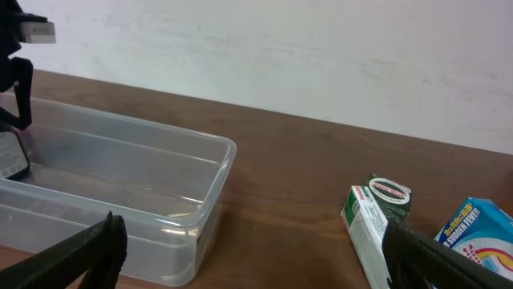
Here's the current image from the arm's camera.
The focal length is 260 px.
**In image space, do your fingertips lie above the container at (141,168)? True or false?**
false

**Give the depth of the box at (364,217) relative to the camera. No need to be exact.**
287 millimeters

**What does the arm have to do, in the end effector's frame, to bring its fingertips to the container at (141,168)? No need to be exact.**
147 millimeters left / 98 millimeters down / 218 millimeters forward

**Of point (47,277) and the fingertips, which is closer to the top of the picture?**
the fingertips

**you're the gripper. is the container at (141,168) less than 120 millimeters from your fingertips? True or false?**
false

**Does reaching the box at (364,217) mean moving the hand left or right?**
right

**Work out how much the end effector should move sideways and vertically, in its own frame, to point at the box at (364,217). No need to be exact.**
121 millimeters right / 123 millimeters down

